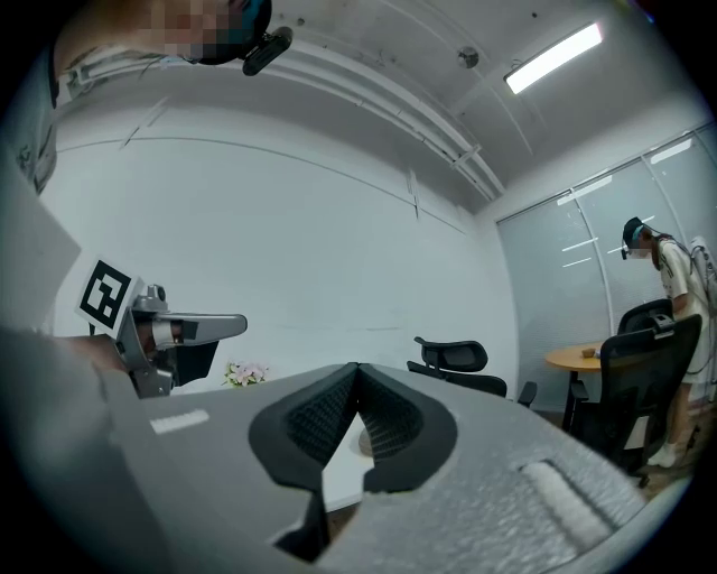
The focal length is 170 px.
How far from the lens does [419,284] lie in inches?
47.12

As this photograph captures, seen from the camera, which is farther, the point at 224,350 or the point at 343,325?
the point at 343,325

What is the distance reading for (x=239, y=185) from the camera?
29.03 inches

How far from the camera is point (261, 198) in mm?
790

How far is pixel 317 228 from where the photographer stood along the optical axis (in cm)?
91.6

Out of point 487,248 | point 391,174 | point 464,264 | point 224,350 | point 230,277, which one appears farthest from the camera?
point 487,248

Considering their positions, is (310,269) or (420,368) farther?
(310,269)

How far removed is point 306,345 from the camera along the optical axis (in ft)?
2.498

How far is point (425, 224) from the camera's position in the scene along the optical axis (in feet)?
4.585

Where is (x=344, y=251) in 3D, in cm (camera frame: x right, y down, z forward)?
(-8.5, -18.7, 96.7)

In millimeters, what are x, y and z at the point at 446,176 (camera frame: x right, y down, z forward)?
(1205, -1483, 1960)

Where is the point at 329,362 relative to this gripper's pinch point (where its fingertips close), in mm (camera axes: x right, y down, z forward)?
(-138, 338, 685)

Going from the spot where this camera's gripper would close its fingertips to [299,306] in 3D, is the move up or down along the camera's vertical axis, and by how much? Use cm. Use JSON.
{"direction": "down", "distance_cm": 5.6}

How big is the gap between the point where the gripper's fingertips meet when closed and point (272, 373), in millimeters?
757

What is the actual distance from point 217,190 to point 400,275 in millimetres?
1209

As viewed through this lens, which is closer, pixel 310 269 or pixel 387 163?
pixel 310 269

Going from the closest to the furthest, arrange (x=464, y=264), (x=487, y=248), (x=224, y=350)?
(x=224, y=350), (x=464, y=264), (x=487, y=248)

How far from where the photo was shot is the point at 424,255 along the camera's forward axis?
129.4 centimetres

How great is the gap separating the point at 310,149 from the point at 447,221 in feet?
4.735

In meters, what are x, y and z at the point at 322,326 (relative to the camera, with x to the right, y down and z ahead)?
(-0.184, 0.213, 0.818)

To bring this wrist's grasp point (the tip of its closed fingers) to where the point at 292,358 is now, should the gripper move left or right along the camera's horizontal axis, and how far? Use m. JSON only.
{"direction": "left", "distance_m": 0.299}

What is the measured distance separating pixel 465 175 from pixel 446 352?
1.913 meters

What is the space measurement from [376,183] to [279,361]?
1360 millimetres

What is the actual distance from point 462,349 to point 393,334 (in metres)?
0.472

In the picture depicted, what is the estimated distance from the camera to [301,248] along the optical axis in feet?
2.797

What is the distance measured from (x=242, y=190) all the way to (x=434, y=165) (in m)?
2.245

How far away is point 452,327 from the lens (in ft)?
4.206
